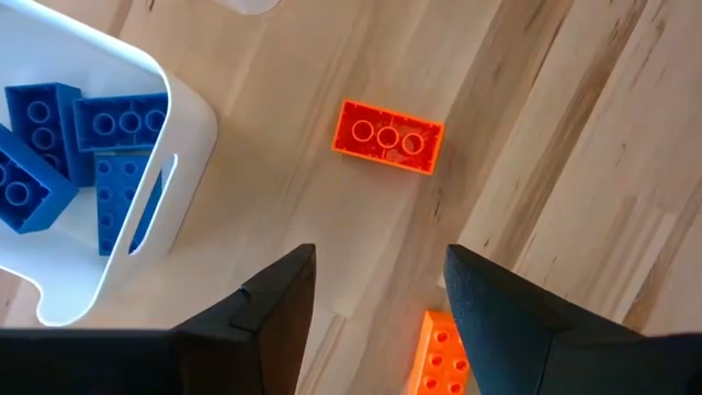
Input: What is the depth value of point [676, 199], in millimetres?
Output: About 244 millimetres from the camera.
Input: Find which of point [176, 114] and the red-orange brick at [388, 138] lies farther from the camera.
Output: It's the red-orange brick at [388, 138].
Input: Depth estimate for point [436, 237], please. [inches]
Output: Depth: 9.7 inches.
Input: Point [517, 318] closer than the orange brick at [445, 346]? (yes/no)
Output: Yes.
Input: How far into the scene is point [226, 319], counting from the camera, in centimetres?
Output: Estimated at 6.2 centimetres.
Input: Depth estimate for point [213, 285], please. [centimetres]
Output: Roughly 24.8 centimetres from the viewpoint.
